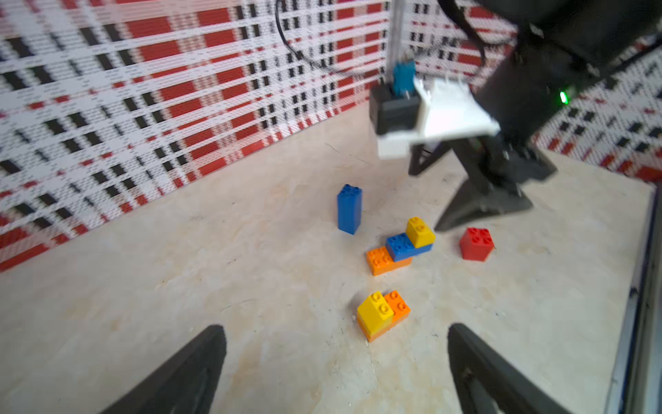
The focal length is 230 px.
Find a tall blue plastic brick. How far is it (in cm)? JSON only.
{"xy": [349, 208], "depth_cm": 37.6}
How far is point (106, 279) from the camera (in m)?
0.373
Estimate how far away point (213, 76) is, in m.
0.508
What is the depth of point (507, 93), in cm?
17.8
